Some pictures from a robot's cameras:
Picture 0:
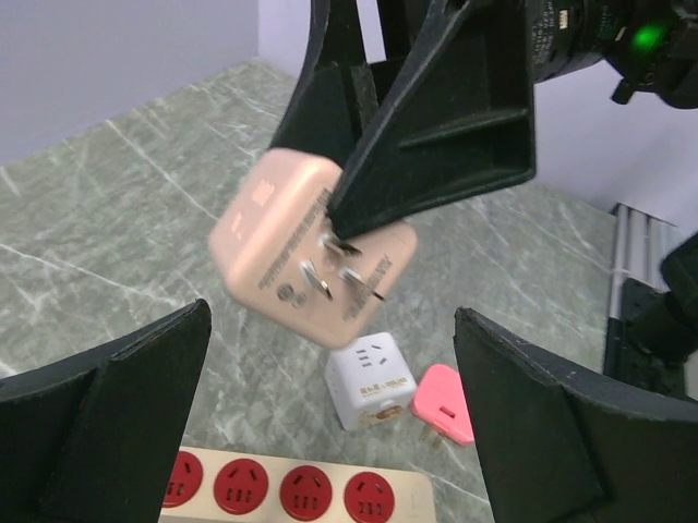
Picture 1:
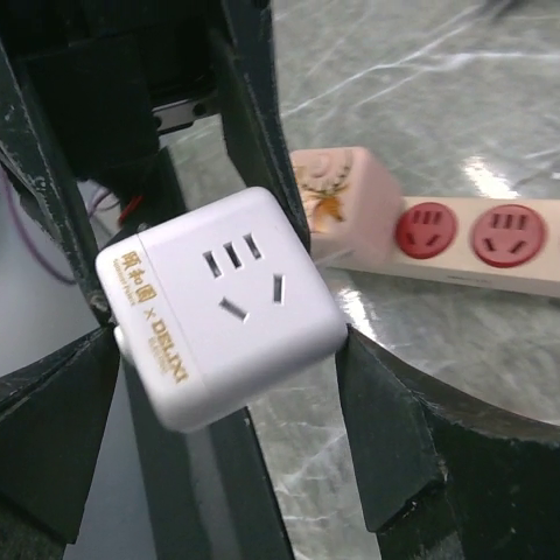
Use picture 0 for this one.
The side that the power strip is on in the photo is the left.
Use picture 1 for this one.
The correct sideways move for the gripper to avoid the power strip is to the left.
